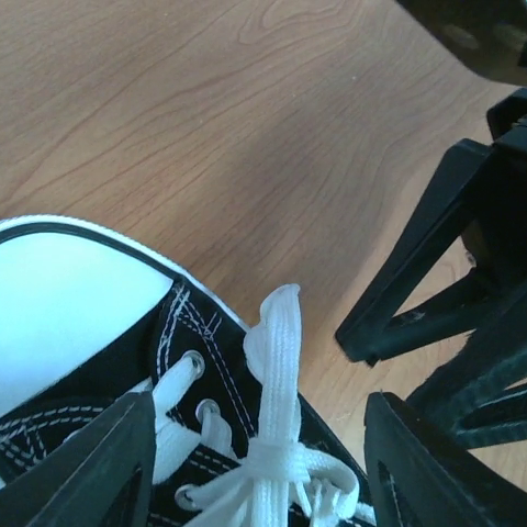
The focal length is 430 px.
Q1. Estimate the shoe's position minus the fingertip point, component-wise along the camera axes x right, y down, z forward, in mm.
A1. -59, -19, 28

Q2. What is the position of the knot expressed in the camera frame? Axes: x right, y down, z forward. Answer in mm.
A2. 3, 50, 110

